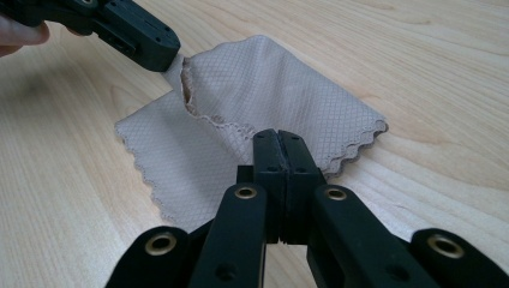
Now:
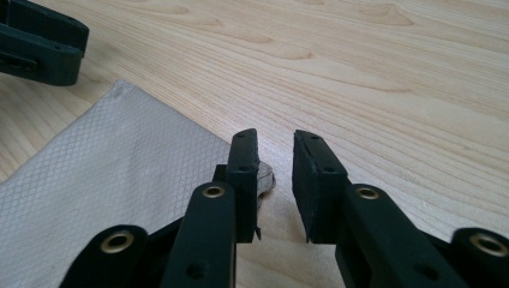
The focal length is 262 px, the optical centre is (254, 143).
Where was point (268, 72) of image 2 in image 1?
[391, 30]
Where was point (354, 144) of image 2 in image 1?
[467, 87]
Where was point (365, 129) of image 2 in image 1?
[477, 78]
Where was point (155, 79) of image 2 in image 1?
[294, 24]
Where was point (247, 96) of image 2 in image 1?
[373, 45]
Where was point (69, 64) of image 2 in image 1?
moved
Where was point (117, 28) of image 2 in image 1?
out of view
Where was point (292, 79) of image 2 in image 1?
[412, 38]
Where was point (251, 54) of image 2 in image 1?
[375, 16]
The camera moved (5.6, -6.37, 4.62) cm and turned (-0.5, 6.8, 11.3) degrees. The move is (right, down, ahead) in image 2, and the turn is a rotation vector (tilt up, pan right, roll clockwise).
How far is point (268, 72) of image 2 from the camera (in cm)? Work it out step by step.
In image 1: (391, 30)
Lens distortion: small
With the camera's turn undone = (391, 30) rotated by (0.5, -6.8, -11.3) degrees = (331, 12)
Disparity in x = 331 - 268 = 63 px
Pixels from centre = 331 - 254 = 77 px
Depth = (focal length * move right - pixels from centre * move ahead) / disparity = (262 * 5.6 - 77 * 4.62) / 63 = (1467.2 - 355.74) / 63 = 1111.46 / 63 = 17.6 cm
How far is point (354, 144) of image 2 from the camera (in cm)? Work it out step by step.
In image 1: (467, 87)
Lens distortion: small
With the camera's turn undone = (467, 87) rotated by (0.5, -6.8, -11.3) degrees = (407, 55)
Disparity in y = 55 - 144 = -89 px
Pixels from centre = 55 - 143 = -88 px
Depth = (focal length * move down - pixels from centre * move ahead) / disparity = (262 * (-6.37) - (-88) * 4.62) / (-89) = (-1668.94 - (-406.56)) / (-89) = -1262.38 / (-89) = 14.2 cm
